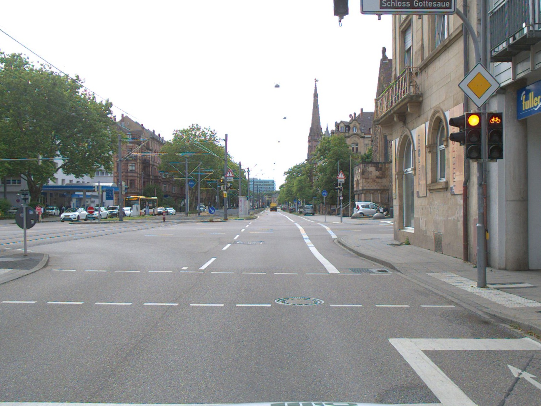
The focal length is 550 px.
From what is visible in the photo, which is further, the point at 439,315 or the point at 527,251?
the point at 527,251

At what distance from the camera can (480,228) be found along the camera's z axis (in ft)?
41.8

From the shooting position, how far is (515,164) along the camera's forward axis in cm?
1201

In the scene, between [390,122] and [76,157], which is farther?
[76,157]

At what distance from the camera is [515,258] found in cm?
1199

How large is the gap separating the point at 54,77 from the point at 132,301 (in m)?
72.8

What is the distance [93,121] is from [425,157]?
6678cm

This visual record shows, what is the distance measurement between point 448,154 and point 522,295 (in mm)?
6832

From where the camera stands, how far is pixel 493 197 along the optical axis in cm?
1252

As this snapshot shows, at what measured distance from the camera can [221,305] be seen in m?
8.06

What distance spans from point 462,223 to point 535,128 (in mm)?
2954

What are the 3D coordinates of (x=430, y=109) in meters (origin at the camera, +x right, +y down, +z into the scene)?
(4.94, -2.74, 16.70)

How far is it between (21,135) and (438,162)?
71.6 m

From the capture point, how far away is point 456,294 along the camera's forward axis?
9.19m

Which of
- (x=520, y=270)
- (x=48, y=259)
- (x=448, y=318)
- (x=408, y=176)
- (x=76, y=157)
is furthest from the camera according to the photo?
(x=76, y=157)

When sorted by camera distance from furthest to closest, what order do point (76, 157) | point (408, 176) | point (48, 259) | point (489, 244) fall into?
point (76, 157)
point (408, 176)
point (48, 259)
point (489, 244)

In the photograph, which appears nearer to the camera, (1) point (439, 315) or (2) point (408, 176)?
(1) point (439, 315)

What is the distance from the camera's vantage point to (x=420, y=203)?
18.0m

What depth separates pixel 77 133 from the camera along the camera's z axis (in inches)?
2949

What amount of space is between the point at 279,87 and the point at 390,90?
17625 millimetres

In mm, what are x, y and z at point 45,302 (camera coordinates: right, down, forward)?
(-3306, 1389, 8127)

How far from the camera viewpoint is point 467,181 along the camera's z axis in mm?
13411

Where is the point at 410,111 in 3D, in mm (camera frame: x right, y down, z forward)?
(4603, -2880, 17842)
